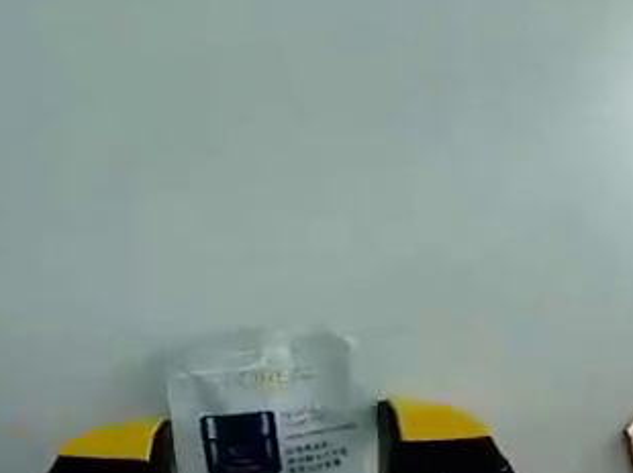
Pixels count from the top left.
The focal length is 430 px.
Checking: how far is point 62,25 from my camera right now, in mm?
186 millimeters, roughly.
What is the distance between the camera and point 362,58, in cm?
Point 362,58 sits about 18.2 centimeters away.
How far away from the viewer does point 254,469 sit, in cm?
About 11.2 centimeters.
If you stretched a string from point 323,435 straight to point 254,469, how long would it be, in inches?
Estimated: 0.9 inches.
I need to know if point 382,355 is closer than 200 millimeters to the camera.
yes
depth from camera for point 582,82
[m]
It's 0.189 meters away.
